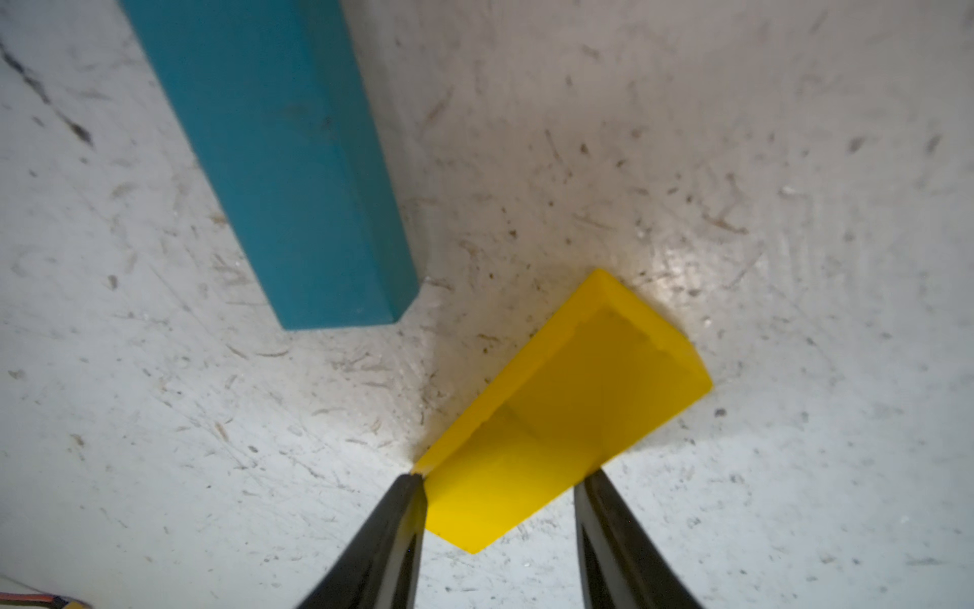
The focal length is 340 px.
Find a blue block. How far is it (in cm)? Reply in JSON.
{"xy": [255, 66], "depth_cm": 5.5}
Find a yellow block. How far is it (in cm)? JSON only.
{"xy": [606, 371], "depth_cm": 7.0}
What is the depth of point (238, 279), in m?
0.09
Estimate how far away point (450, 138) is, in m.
0.07
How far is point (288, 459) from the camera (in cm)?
11.9
